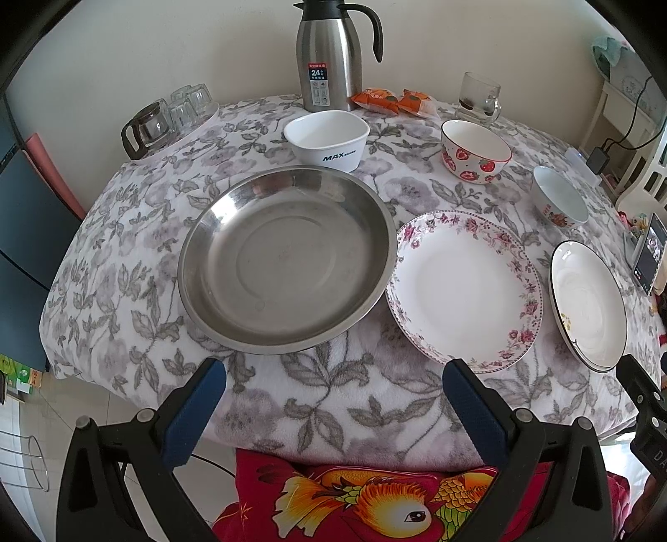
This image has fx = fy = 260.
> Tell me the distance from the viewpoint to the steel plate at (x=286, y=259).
28.1 cm
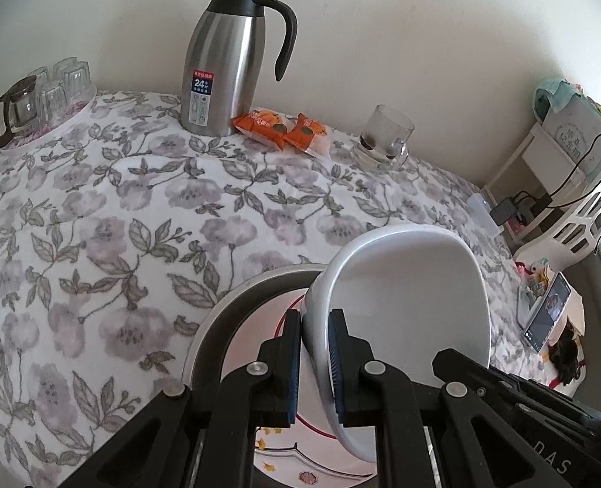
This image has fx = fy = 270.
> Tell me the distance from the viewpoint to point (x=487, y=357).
11.7 cm
